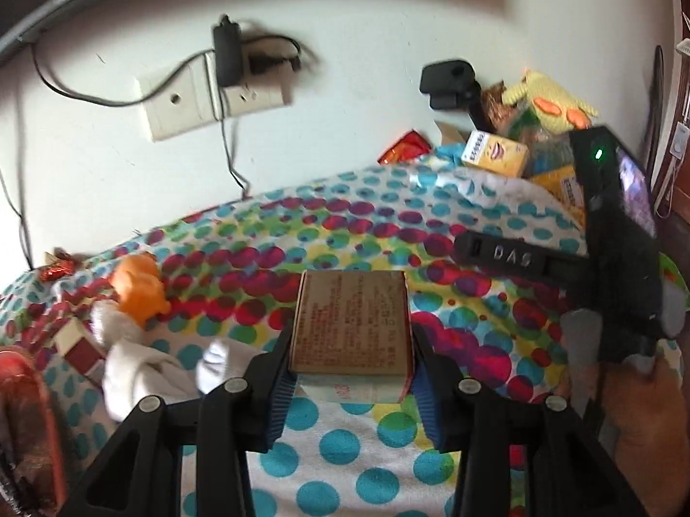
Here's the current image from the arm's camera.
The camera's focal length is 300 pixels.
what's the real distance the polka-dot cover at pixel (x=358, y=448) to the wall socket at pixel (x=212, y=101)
37.3 cm.
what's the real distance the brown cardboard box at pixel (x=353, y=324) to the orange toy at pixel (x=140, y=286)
21.7 cm.
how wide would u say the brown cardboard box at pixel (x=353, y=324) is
4.1 cm.
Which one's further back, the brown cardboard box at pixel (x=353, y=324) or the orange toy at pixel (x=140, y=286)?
The orange toy.
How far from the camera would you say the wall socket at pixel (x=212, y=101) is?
29.8 cm.
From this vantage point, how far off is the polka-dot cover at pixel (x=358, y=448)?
15.6 cm.
